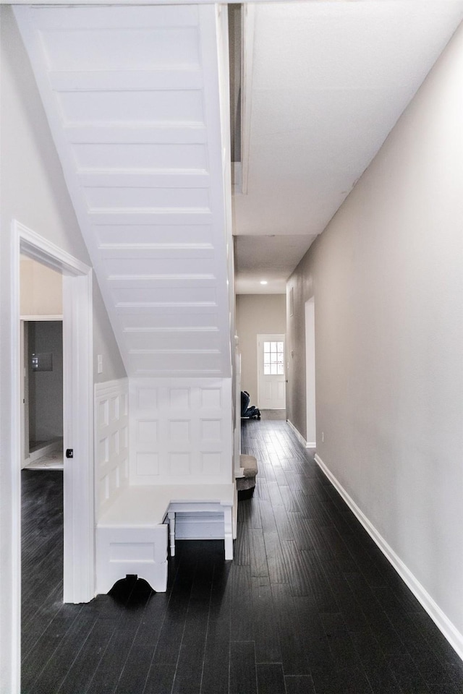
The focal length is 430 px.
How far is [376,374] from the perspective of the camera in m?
3.16

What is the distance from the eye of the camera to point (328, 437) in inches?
192

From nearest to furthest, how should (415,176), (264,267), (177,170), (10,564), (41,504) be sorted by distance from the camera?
(10,564) → (177,170) → (415,176) → (41,504) → (264,267)

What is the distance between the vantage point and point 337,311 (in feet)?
14.4

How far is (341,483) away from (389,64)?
348 centimetres

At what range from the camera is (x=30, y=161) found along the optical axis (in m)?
1.76

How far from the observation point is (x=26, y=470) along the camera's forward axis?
532 cm

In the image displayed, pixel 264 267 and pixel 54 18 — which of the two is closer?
pixel 54 18

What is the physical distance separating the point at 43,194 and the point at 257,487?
3561 millimetres

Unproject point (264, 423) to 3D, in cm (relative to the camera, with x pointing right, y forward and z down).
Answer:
(67, 882, 155)

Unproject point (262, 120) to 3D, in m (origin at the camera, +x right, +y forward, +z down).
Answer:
(0.19, 2.65, -1.39)

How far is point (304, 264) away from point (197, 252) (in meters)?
4.40

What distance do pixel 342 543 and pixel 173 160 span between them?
110 inches

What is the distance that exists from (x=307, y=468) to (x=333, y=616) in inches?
116

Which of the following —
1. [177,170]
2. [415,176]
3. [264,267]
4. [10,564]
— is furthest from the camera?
[264,267]

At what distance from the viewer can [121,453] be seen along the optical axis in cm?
315

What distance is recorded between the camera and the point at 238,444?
4039 mm

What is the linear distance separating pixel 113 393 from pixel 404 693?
221cm

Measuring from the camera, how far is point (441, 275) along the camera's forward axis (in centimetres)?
216

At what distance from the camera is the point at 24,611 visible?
2379 mm

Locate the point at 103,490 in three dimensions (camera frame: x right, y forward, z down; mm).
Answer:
(-814, 2764, 916)

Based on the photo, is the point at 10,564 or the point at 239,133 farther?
the point at 239,133
